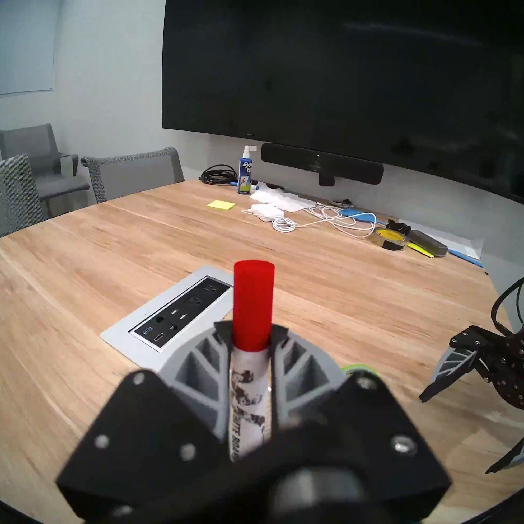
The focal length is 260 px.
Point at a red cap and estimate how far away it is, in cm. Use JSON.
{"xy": [253, 275], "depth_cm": 9.7}
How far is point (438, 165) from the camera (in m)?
0.757
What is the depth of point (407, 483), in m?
0.041
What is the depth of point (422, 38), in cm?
61.9
